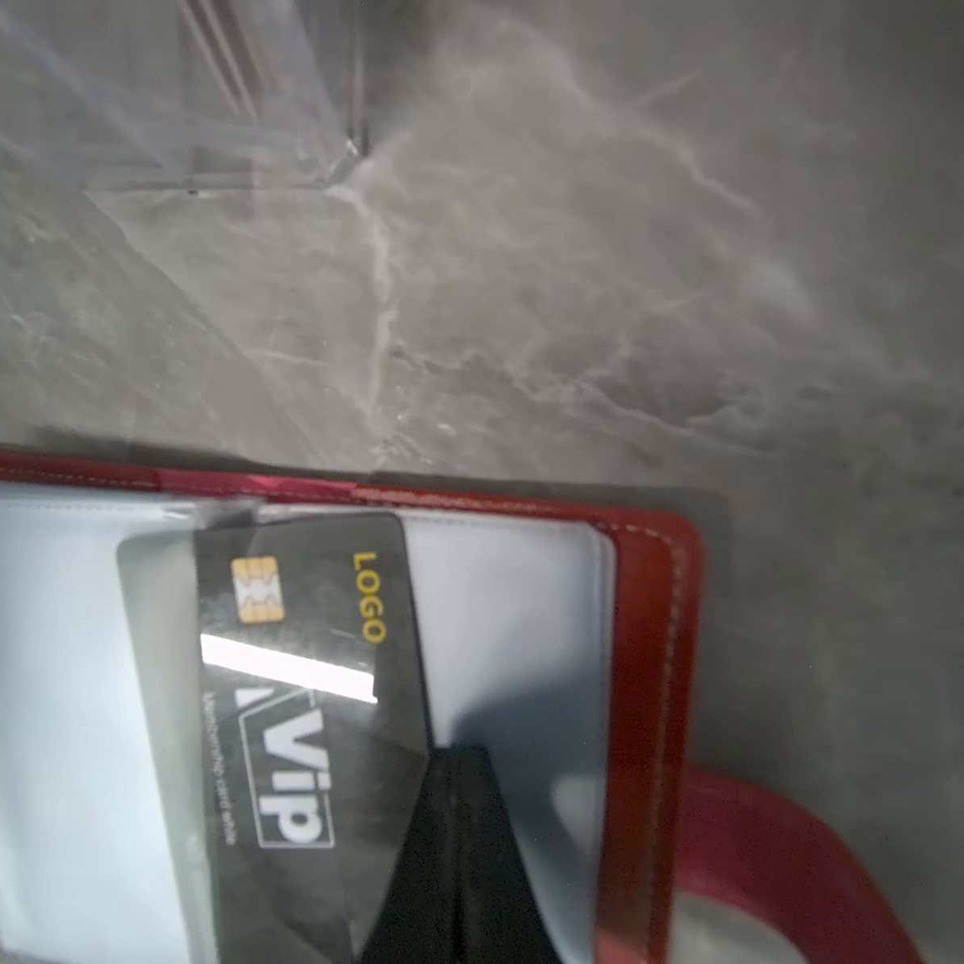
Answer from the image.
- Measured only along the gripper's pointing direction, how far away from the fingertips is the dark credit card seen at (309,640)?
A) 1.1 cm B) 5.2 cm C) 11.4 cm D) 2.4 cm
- A)
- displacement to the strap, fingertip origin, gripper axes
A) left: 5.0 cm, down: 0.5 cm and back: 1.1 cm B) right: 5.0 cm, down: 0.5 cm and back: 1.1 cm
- B)
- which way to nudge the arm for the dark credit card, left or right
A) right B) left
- B)
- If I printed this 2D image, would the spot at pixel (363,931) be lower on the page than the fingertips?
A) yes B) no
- A)
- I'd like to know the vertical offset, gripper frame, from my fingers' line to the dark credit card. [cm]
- up: 1.9 cm
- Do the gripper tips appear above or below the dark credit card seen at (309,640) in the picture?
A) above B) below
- B)
